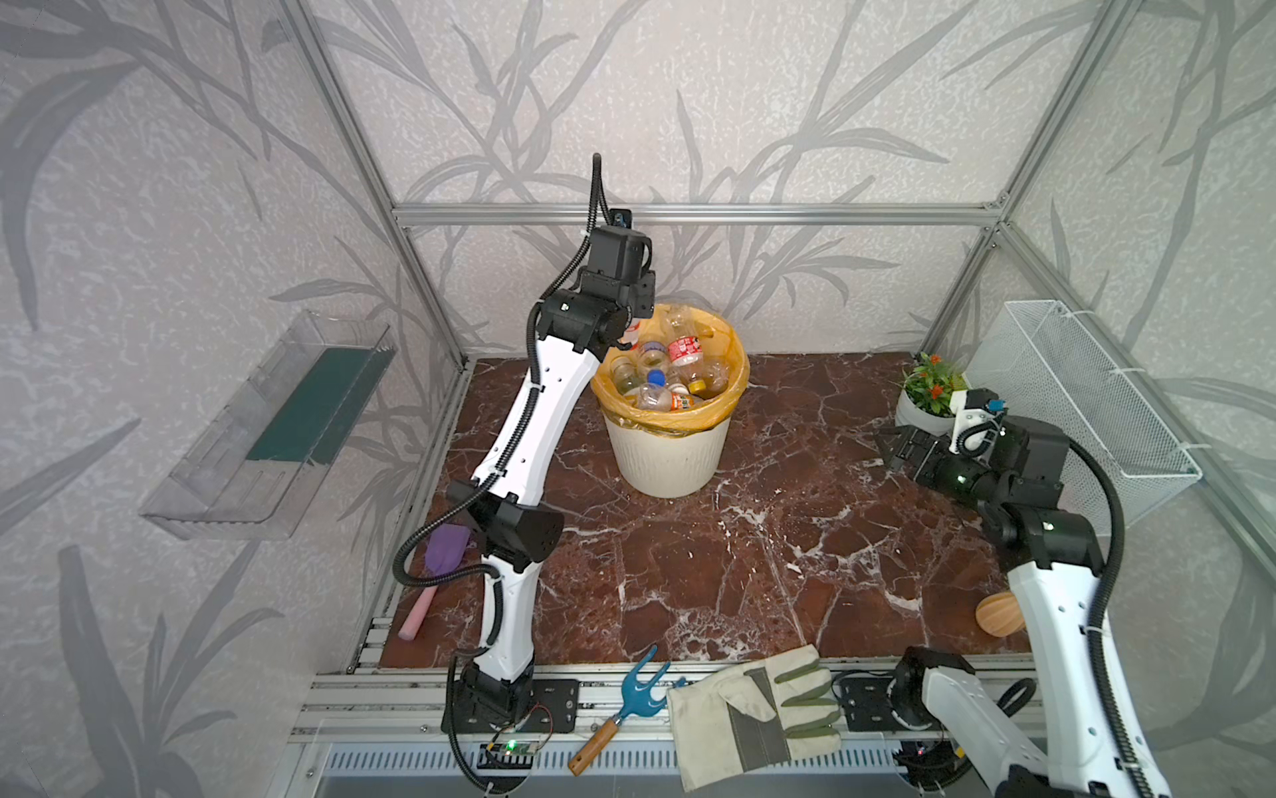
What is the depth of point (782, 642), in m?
0.812
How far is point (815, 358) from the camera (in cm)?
123.8
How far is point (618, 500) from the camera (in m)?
0.981
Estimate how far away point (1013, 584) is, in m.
0.488
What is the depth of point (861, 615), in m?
0.844
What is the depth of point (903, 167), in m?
0.918
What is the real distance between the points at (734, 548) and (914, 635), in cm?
32.8
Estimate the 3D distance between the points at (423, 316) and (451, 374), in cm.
18.7
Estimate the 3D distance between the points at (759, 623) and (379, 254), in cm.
98.6
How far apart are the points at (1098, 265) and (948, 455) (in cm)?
45.3
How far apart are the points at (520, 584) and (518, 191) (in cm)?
73.0
